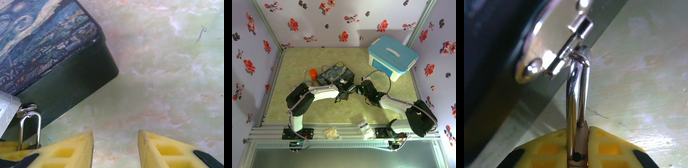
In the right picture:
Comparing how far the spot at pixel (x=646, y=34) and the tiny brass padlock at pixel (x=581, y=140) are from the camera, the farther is the spot at pixel (x=646, y=34).
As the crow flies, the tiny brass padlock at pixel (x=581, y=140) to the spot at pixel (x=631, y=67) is 6 cm.
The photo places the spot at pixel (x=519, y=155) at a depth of 6 cm.
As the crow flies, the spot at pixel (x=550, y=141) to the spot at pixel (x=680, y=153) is 9 cm.
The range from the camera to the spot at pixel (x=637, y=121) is 10 cm.
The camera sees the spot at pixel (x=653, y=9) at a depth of 10 cm.
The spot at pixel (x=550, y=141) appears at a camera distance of 7 cm.
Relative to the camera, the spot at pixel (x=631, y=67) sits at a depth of 10 cm.
